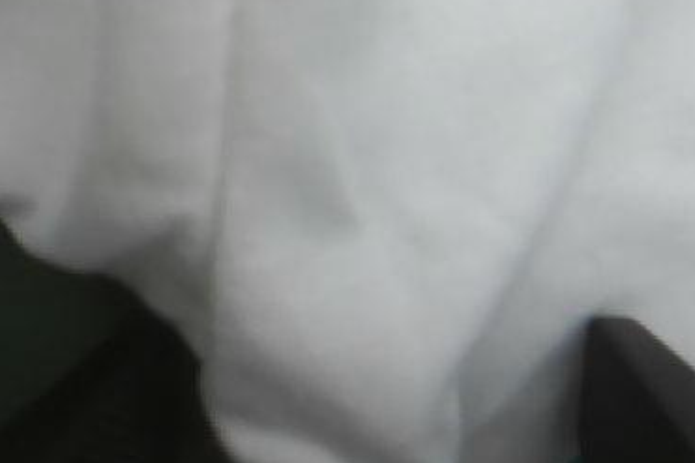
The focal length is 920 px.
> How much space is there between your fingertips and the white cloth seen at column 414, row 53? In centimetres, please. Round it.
Around 5 cm
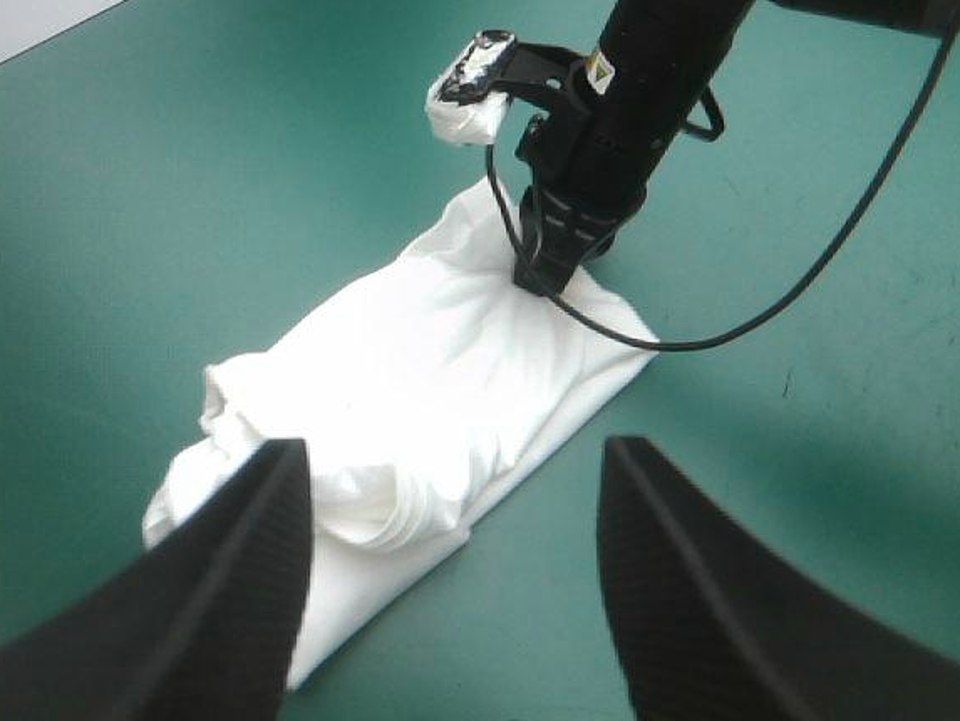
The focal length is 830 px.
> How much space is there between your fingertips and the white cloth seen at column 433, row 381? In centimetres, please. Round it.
Around 36 cm
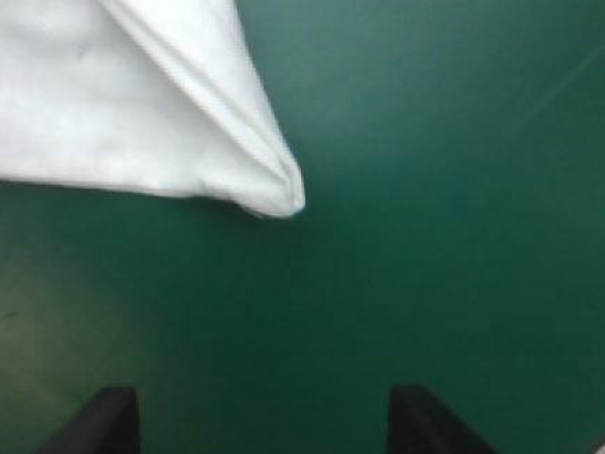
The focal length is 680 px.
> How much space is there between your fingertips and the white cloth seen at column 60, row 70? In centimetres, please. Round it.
Around 10 cm
